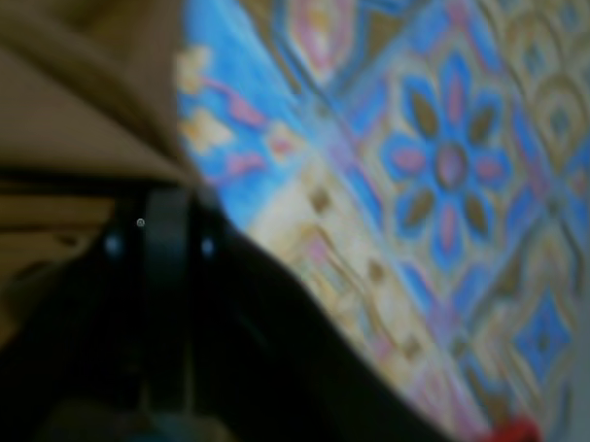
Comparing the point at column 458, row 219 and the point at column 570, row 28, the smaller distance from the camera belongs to the point at column 458, row 219.
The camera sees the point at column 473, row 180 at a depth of 21.5 cm.
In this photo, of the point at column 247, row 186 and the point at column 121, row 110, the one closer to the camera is the point at column 121, row 110.
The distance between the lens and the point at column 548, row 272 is 24.3 cm.
